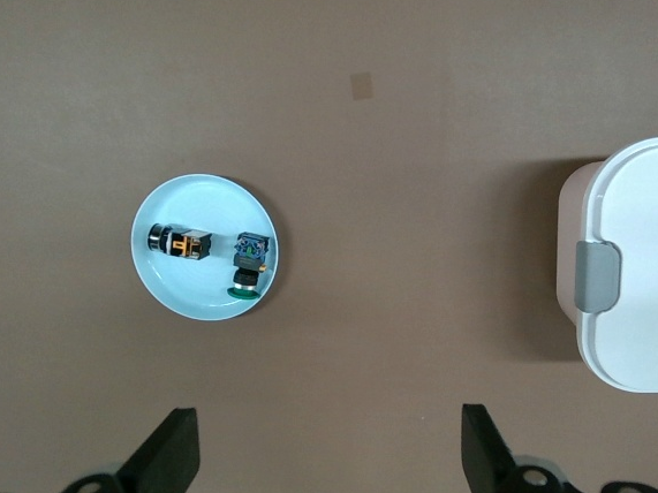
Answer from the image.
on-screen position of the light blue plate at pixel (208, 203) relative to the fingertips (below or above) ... Above.
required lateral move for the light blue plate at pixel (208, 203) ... Left.
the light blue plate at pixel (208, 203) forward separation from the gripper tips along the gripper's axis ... 39.6cm.
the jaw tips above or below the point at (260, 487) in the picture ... Above.
